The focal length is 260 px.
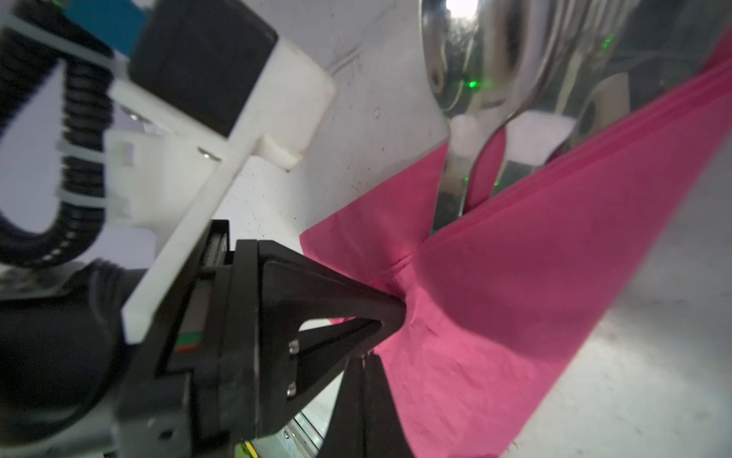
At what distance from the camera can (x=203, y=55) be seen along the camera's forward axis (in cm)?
6.4

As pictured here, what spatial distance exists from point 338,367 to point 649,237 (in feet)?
0.402

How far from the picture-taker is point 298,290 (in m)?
0.097

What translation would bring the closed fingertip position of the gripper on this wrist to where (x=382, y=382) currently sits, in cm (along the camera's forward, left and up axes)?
(-1.7, -0.7, 0.5)

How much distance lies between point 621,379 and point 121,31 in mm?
179

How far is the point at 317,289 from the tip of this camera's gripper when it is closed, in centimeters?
3.1

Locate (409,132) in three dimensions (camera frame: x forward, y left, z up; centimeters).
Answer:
(11.5, -2.1, 3.7)

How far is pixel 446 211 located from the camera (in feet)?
0.354

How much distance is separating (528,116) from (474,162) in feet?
0.069

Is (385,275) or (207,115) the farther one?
(385,275)

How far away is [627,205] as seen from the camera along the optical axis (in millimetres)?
72

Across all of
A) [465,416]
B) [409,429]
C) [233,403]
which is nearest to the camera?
[233,403]

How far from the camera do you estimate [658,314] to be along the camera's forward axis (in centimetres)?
7.8

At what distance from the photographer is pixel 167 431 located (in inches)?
2.29

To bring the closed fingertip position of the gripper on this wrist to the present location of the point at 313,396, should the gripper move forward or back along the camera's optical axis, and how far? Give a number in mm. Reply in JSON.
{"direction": "forward", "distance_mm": 24}

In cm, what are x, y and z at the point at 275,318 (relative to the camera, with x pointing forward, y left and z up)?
(9.0, 3.0, -3.2)

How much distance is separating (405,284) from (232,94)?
107 millimetres

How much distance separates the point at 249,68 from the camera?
0.221 feet

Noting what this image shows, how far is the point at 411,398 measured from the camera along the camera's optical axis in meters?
0.132

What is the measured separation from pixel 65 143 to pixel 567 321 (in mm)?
158

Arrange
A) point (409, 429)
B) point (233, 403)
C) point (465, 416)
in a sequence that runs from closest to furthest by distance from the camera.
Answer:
point (233, 403) < point (465, 416) < point (409, 429)

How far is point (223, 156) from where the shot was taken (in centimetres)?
7.0

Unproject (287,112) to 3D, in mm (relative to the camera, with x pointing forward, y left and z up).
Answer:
(74, 21, 29)

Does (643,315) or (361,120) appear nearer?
(643,315)

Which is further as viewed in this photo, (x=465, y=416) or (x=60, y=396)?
(x=465, y=416)

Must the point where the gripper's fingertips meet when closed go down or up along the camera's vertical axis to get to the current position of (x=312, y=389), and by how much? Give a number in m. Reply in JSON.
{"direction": "down", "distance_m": 0.020}

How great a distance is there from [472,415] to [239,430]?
0.095 meters
